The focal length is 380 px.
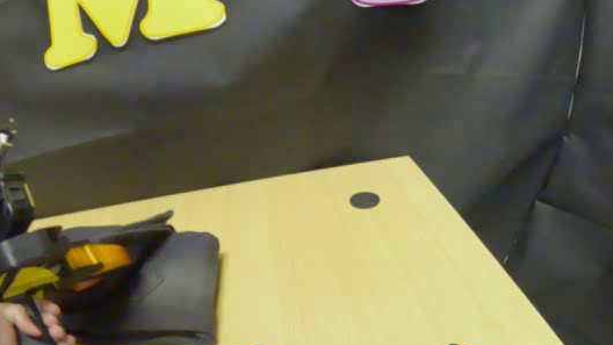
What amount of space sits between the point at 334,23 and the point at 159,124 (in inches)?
15.05

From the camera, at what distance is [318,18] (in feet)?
2.004

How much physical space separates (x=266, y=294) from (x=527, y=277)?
0.797 metres

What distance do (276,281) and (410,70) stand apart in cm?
49.8

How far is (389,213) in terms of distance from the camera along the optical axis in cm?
60.3

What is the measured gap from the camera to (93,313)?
0.414m

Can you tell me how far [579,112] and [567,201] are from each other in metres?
0.251

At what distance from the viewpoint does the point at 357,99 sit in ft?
2.296

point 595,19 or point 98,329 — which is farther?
point 595,19

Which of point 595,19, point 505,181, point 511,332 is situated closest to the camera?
point 511,332

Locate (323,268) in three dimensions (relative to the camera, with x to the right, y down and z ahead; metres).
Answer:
(0.022, 0.153, 0.508)

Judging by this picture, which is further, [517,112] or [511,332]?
[517,112]

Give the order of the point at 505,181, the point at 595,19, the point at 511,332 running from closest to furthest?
1. the point at 511,332
2. the point at 595,19
3. the point at 505,181

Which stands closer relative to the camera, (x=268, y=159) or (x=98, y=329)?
(x=98, y=329)

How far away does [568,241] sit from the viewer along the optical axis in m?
0.749

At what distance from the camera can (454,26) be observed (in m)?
0.637

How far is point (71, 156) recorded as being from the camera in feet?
2.195

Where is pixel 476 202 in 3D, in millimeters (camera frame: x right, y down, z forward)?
(414, 79, 841)

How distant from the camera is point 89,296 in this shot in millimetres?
413

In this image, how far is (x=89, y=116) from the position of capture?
63.6 cm

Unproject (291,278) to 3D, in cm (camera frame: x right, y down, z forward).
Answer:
(-2.2, 16.5, 49.9)

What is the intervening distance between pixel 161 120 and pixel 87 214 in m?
0.323

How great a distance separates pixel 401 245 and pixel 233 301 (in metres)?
0.258
